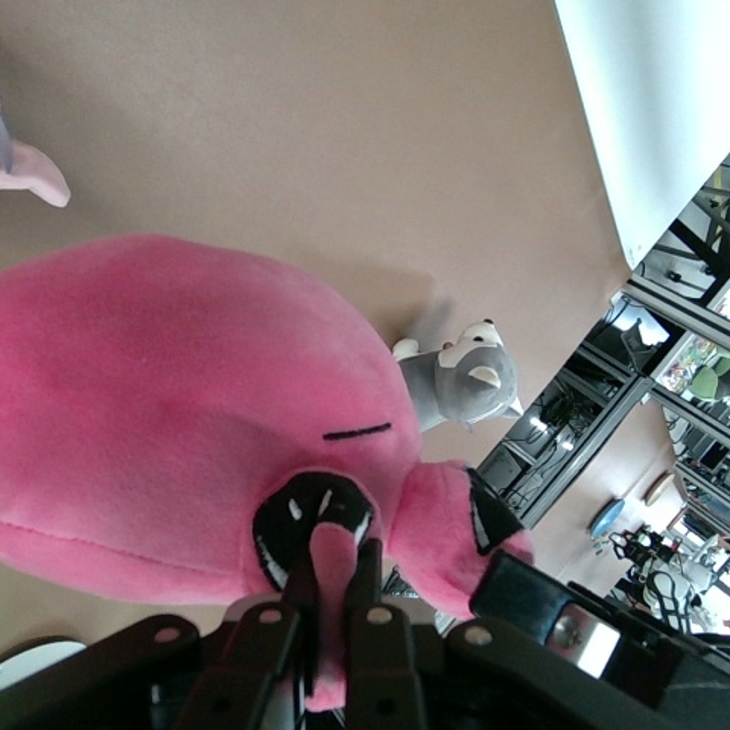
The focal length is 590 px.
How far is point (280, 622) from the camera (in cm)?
11.6
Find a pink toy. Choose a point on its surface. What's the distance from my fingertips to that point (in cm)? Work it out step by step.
Where the fingertips would meet: at (338, 594), depth ≈ 16.4 cm
Pink toy: at (143, 417), depth ≈ 17.8 cm
Forward = object depth - fingertip depth = 17.8 - 16.4 = 1.4 cm
Right of the fingertips ≈ -6.0 cm
Down from the fingertips ≈ -4.8 cm
Straight-line distance = sqrt(forward^2 + right^2 + down^2) = sqrt(1.4^2 + (-6.0)^2 + (-4.8)^2) = 7.8 cm
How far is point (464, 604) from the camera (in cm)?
21.3
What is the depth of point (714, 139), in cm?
106.2
